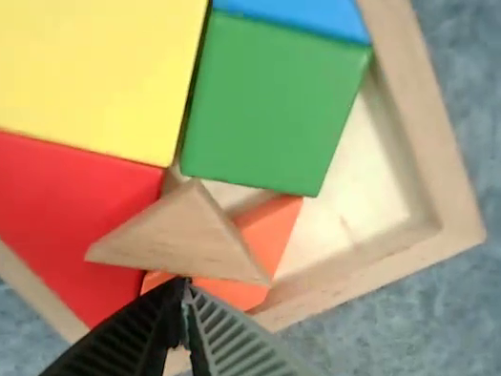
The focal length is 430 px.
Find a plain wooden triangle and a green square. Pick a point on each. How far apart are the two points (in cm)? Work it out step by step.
Plain wooden triangle: at (183, 236), depth: about 10.4 cm
Green square: at (277, 86), depth: about 9.4 cm
Gap in the image plane: about 3.9 cm
Depth gap = 10.4 - 9.4 = 1.0 cm
Total distance = sqrt(gap in the image plane^2 + depth gap^2) = sqrt(3.9^2 + 1.0^2) = 4.0 cm
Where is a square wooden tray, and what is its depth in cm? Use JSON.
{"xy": [393, 212], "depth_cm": 11.9}
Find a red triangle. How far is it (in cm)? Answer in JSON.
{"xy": [50, 198], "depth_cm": 10.8}
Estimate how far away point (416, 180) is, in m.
0.111
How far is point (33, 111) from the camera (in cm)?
9.7
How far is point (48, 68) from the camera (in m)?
0.093
